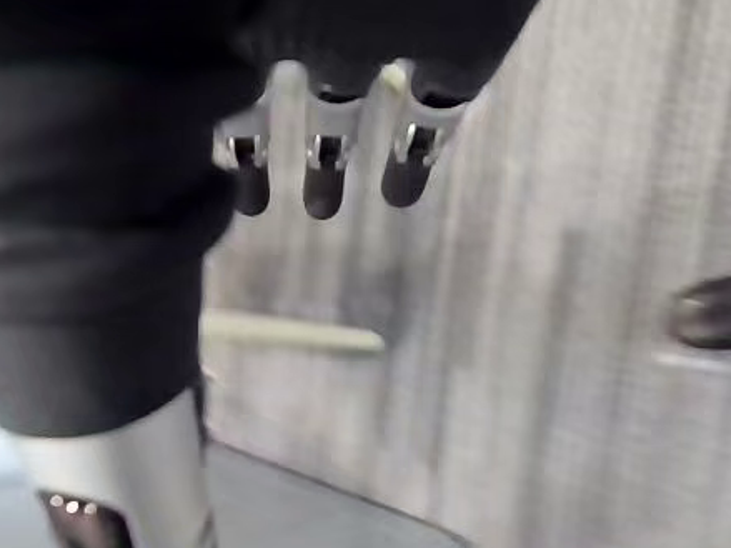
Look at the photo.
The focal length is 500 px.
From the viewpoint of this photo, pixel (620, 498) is 21 in away.
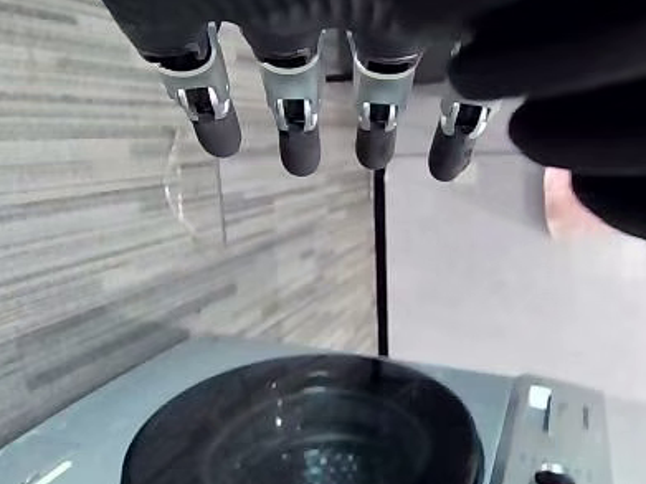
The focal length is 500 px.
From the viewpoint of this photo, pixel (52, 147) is 30 in away.
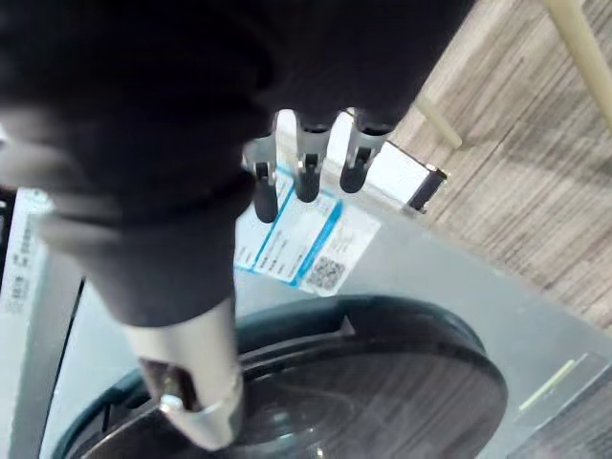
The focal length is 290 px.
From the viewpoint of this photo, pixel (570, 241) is 21 in away.
